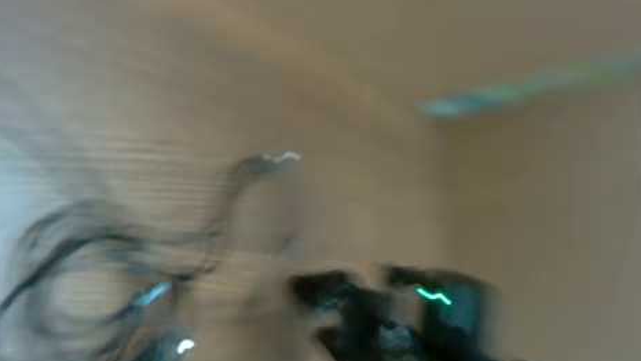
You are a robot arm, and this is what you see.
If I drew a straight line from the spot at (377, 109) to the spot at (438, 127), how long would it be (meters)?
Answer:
0.24 meters.
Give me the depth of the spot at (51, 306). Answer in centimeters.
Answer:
38 centimeters.
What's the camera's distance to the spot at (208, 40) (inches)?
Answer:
24 inches.
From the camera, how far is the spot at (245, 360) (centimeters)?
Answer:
55 centimeters.
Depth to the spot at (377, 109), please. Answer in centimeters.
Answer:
98 centimeters.
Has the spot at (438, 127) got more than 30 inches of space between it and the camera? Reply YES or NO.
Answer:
YES.
